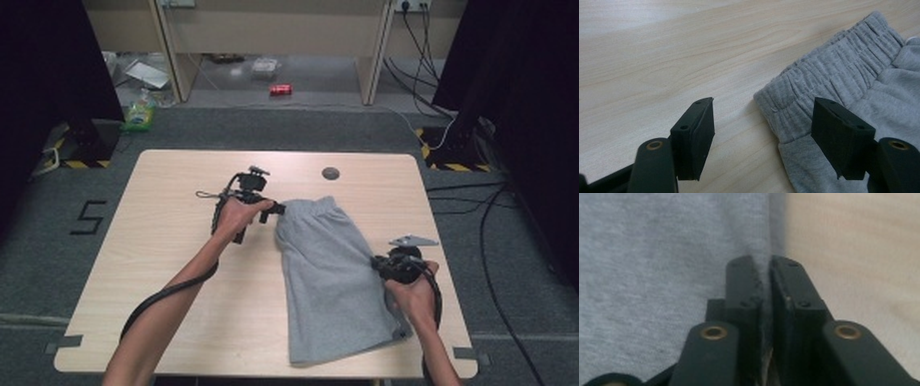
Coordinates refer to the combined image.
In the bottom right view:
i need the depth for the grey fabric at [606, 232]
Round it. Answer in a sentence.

The camera sees the grey fabric at [606, 232] at a depth of 14 cm.

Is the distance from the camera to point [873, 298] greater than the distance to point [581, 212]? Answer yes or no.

no

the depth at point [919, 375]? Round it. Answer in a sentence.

From where the picture was taken, point [919, 375] is about 12 cm away.

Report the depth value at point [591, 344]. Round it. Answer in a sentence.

Point [591, 344] lies at roughly 11 cm from the camera.

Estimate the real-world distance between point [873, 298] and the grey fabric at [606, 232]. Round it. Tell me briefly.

Straight-line distance, point [873, 298] to the grey fabric at [606, 232]: 12 cm.

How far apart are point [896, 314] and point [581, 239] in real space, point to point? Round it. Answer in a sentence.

Point [581, 239] lies at a distance from point [896, 314] of about 14 cm.

